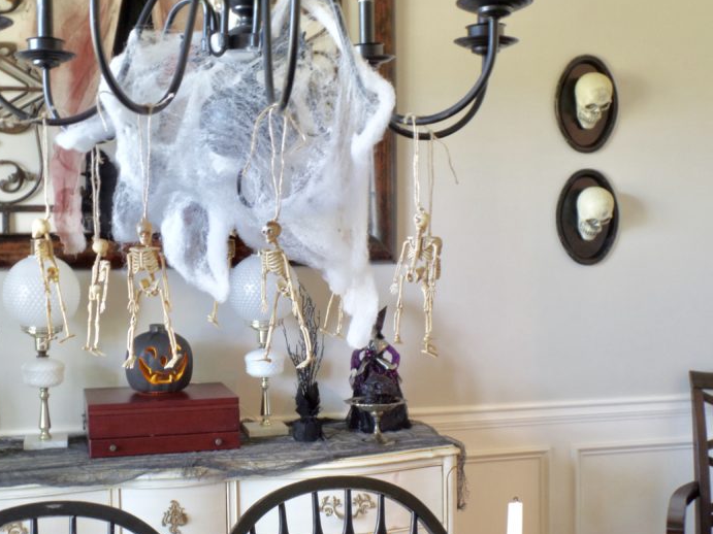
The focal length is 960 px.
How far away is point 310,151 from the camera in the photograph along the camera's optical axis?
1.48 metres

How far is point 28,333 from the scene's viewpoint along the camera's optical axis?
2308mm

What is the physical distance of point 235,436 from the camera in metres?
2.29

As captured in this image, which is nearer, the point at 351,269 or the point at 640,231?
the point at 351,269

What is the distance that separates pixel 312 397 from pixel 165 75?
998 millimetres

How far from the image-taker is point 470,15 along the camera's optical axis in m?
2.71

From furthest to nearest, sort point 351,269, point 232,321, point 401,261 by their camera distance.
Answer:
point 232,321, point 351,269, point 401,261

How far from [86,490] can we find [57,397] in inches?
18.0

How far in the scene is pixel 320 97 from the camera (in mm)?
1503

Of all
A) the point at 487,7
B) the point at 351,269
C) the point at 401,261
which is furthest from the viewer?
the point at 351,269

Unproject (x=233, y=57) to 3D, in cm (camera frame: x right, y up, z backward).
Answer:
(-17, 29, -131)

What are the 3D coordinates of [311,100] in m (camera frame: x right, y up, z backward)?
(-0.07, 0.26, -1.50)

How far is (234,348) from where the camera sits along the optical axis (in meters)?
2.61

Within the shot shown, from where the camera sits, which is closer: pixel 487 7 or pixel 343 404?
pixel 487 7

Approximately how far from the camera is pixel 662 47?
2.98 m

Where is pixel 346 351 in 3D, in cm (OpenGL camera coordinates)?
(-3, -24, -270)

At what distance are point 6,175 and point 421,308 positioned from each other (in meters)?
1.19

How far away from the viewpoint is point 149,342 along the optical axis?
232 cm

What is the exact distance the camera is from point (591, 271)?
293 centimetres

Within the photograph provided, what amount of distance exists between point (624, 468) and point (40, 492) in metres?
1.78

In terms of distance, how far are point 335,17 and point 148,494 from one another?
4.23 ft

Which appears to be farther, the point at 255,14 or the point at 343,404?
the point at 343,404

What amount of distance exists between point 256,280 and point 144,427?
46 cm
